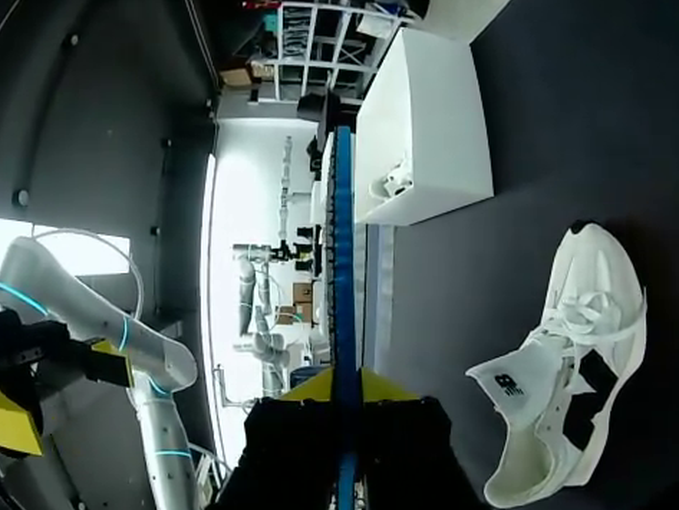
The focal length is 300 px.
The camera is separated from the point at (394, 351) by 0.85m.
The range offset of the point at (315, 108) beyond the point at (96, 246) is 2.32m.
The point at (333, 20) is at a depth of 2.99m.
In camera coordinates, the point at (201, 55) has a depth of 3.56m.
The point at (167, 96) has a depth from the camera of 3.67m.
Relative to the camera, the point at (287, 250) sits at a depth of 1.70m.
